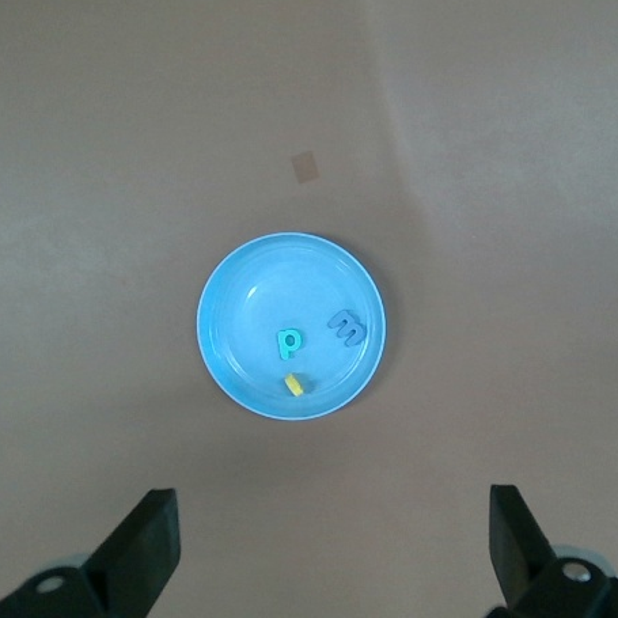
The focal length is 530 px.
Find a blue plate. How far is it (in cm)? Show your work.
Pixel: (291, 318)
Edges: (197, 325), (385, 325)
Apparent span = 385 - 197 = 188 px
Actual span ~ 19.7 cm
Depth = focal length * actual span / apparent span = 530 * 19.7 / 188 = 55.5 cm
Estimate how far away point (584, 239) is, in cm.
55.6
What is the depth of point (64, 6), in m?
0.549
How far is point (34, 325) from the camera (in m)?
0.583
